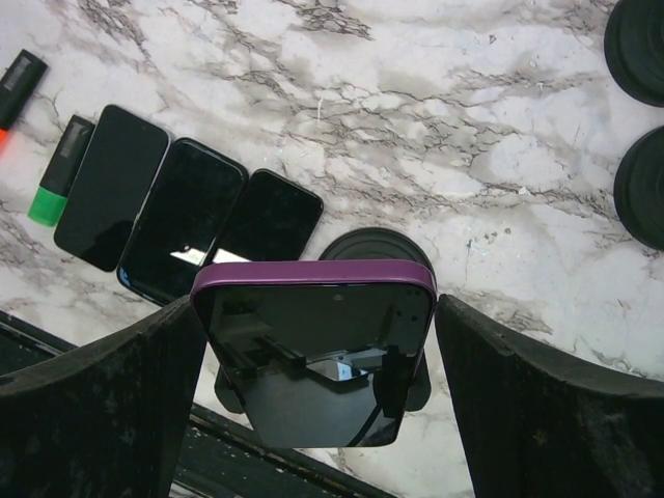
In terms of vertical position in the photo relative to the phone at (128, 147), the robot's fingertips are further down.
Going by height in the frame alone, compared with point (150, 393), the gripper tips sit higher.
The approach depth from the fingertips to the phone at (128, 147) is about 229 millimeters.
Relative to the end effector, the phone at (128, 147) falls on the left.
